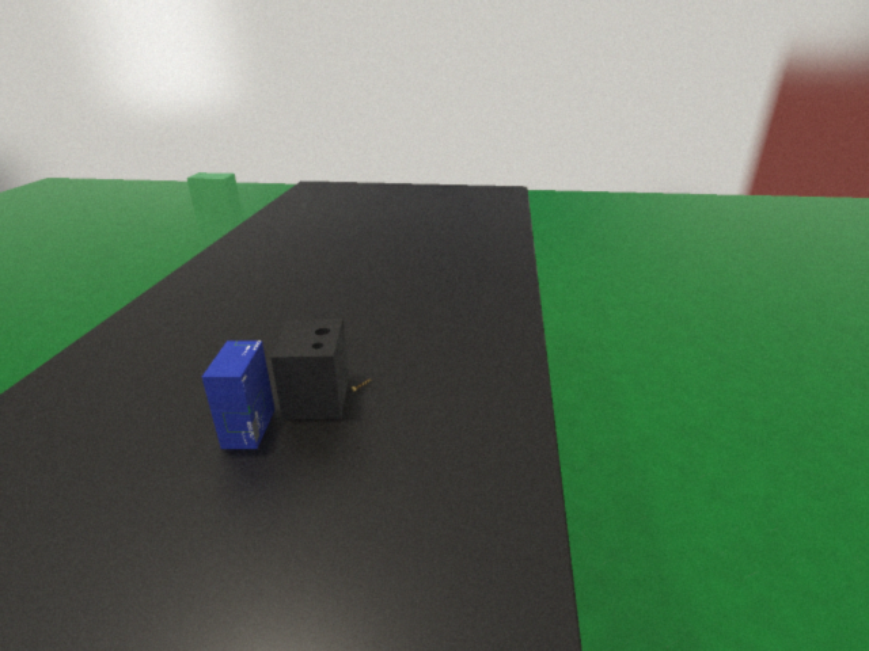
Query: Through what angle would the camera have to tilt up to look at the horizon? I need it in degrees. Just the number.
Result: 29
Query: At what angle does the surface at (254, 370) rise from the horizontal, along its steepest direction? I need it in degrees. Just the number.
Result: 89
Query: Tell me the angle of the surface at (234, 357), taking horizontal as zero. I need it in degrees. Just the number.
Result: 0
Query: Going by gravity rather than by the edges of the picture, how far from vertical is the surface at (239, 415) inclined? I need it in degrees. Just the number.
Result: 0
